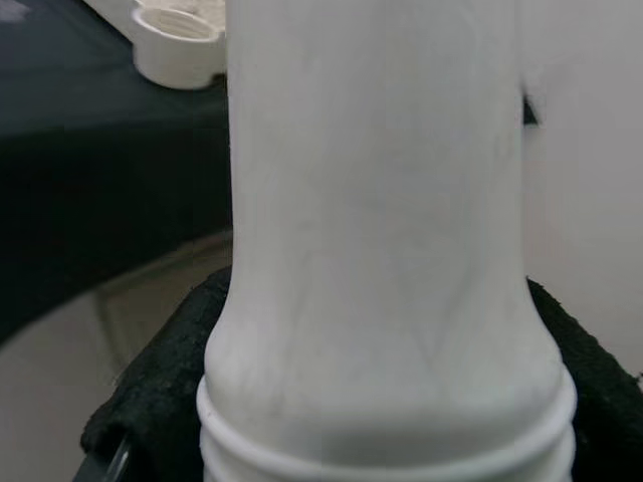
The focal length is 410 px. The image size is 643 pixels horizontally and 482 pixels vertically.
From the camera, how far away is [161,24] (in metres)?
0.305

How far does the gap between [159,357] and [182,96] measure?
0.268 m

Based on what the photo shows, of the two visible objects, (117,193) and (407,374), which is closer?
(407,374)

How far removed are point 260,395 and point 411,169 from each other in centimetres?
3.7

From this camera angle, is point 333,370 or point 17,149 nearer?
point 333,370

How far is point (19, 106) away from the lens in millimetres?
223

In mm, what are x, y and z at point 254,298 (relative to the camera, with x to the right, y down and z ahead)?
(-10, 8, 60)

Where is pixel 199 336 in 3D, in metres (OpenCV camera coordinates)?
(-0.020, 0.015, 0.065)

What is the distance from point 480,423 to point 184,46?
1.028 feet

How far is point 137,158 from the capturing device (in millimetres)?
268

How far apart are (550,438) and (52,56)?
339 millimetres

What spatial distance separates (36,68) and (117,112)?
0.195 feet

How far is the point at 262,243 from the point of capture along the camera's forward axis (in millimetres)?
61

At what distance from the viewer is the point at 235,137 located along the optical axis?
2.59 inches

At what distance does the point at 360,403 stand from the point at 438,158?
3.5cm

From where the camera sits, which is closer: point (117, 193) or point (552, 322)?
point (552, 322)

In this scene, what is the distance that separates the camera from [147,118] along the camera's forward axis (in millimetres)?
264

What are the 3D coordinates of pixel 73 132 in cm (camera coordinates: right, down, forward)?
(-14.5, -6.5, 23.4)

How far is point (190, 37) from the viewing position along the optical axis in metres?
0.303

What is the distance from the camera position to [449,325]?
5.6 cm

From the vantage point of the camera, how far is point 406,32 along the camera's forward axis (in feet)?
0.187
